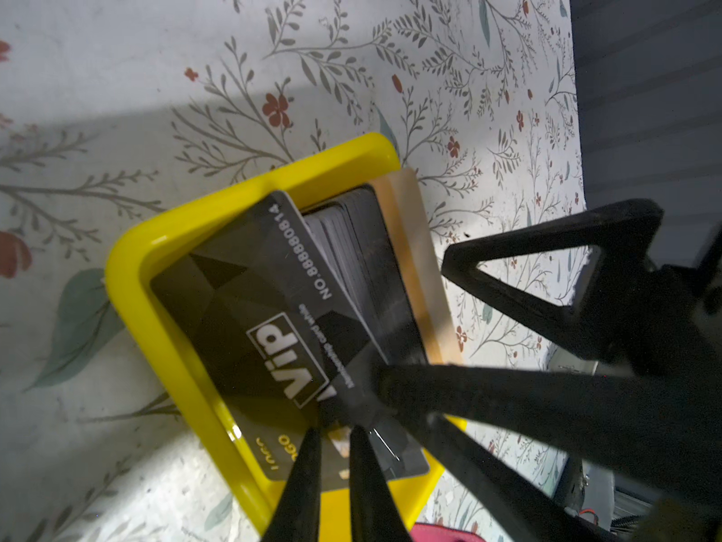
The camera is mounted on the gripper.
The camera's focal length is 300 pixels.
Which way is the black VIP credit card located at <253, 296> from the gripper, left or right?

Left

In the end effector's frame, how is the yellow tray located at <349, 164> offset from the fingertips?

Right: 0.7 centimetres, up: 7.2 centimetres, forward: 4.0 centimetres

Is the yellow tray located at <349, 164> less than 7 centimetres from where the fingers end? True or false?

False

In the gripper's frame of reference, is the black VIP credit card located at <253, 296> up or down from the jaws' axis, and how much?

Up: 4.4 centimetres

